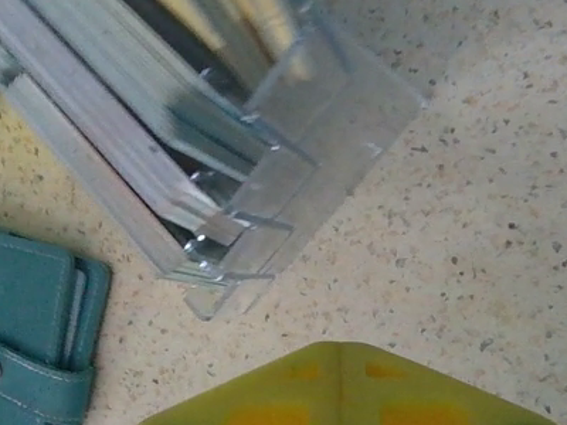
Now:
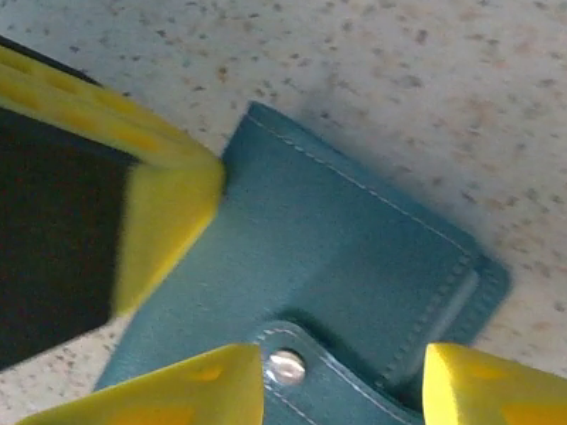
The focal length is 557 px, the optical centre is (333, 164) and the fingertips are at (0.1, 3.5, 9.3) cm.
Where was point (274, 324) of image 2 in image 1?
out of view
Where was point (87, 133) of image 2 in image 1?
out of view
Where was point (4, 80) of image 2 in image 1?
out of view
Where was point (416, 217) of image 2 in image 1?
[41, 253]
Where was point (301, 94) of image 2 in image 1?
out of view
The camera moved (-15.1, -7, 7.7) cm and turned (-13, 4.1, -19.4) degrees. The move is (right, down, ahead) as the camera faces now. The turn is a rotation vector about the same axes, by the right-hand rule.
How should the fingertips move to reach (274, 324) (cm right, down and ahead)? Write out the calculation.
Same point in image 1: out of view, so can't triangulate
Depth by eye ≈ 14.0 cm
Right of the camera = (x − centre x) × depth ÷ focal length = (274 − 333) × 14.0 ÷ 557 = -1.5 cm
Down from the camera = (y − centre y) × depth ÷ focal length = (324 − 164) × 14.0 ÷ 557 = 4.0 cm
Offset = (right, down, depth) − fingertips = (-1.5, 4.0, 14.0) − (0.1, 3.5, 9.3) = (-1.6, 0.5, 4.7) cm
Between the fingers? no
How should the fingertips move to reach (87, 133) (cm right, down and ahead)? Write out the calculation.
Same point in image 1: out of view, so can't triangulate
Depth by eye ≈ 9.9 cm
Right of the camera = (x − centre x) × depth ÷ focal length = (87 − 333) × 9.9 ÷ 557 = -4.4 cm
Down from the camera = (y − centre y) × depth ÷ focal length = (133 − 164) × 9.9 ÷ 557 = -0.6 cm
Offset = (right, down, depth) − fingertips = (-4.4, -0.6, 9.9) − (0.1, 3.5, 9.3) = (-4.5, -4.1, 0.6) cm
Between the fingers? no
